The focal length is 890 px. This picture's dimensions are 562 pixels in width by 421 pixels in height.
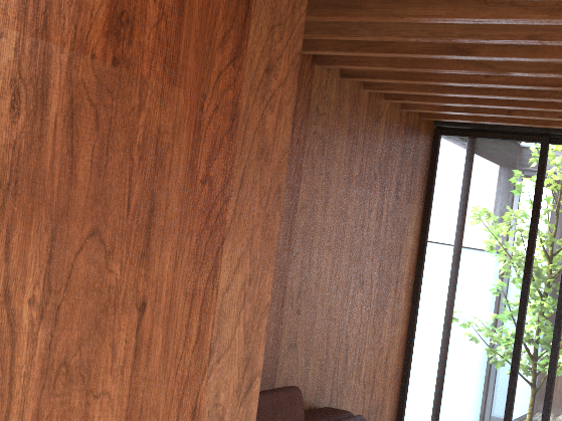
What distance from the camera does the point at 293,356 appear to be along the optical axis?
4.49 meters

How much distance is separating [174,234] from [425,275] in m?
3.84

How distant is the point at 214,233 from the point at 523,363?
3.69 meters

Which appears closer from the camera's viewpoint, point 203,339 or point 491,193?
point 203,339

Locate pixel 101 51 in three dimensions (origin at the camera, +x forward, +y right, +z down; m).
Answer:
(1.91, -0.36, -0.32)

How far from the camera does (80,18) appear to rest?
1.86 m

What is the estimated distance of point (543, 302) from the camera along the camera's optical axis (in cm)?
544

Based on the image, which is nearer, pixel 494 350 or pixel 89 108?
pixel 89 108

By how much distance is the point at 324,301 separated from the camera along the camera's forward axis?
4728mm

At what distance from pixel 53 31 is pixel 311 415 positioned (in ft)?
10.1

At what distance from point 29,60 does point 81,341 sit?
1.92 feet

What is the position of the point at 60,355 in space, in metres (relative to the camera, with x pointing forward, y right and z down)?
(1.88, -0.45, 0.30)

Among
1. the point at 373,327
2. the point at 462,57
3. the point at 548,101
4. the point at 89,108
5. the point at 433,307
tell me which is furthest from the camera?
the point at 433,307

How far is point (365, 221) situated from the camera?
16.6 ft

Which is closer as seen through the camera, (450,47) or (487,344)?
(450,47)

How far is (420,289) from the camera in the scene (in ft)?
19.0

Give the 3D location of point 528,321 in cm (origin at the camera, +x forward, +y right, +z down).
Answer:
(547, 156, 69)

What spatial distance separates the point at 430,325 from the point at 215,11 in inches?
153

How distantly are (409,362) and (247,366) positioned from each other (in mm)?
3445

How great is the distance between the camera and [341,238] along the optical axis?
4.83m

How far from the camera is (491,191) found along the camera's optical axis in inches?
221

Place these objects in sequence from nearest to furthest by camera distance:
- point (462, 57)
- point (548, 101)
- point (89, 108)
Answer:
point (89, 108) → point (462, 57) → point (548, 101)

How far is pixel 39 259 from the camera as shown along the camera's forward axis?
5.94 ft
